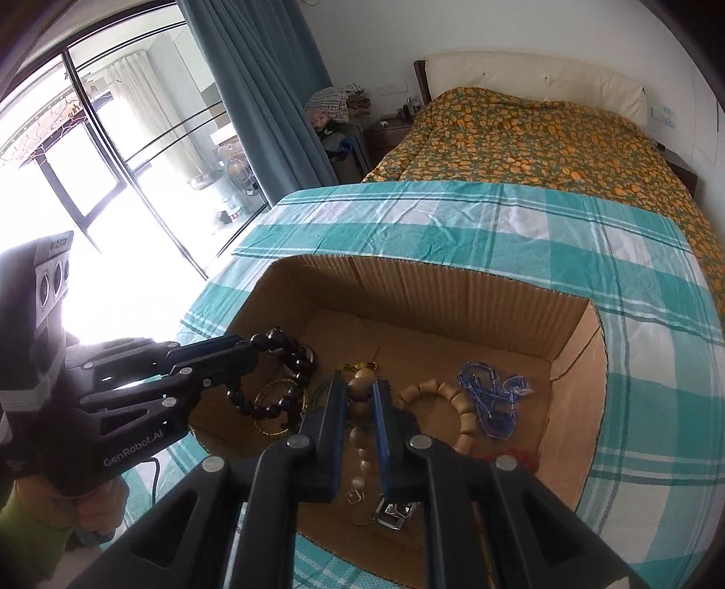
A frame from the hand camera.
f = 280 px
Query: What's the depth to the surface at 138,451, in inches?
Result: roughly 3.0 in
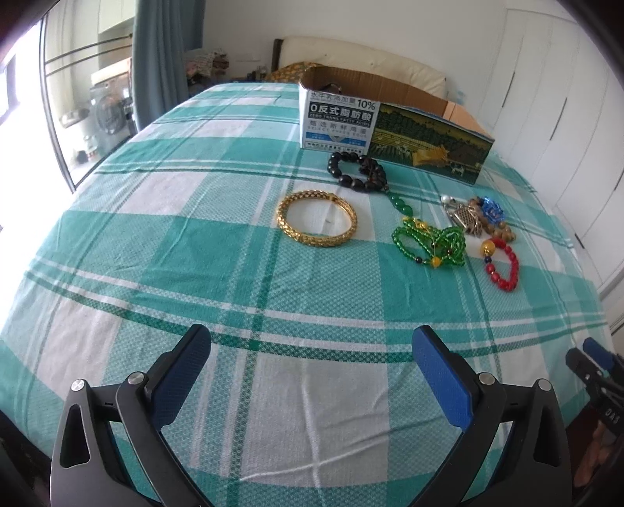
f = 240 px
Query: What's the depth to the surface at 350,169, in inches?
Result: roughly 10.4 in
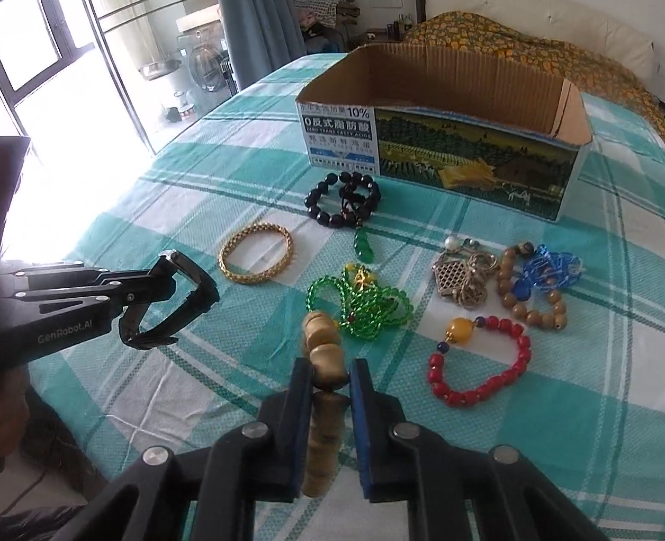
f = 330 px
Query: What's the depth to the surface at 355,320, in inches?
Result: roughly 8.3 in
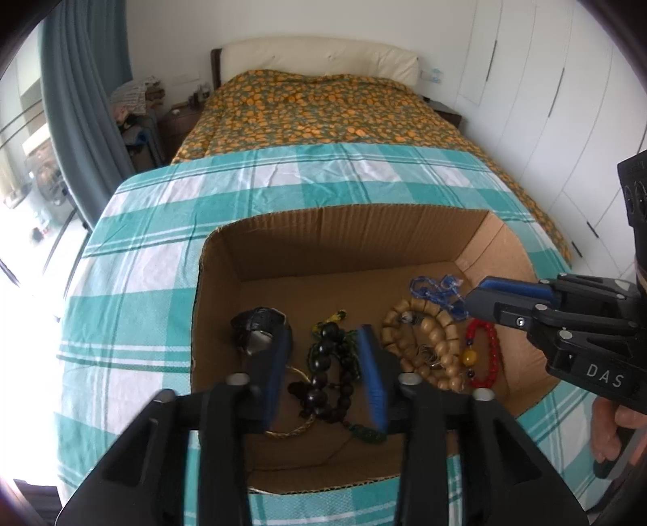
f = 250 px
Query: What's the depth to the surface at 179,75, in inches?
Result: roughly 54.4 in
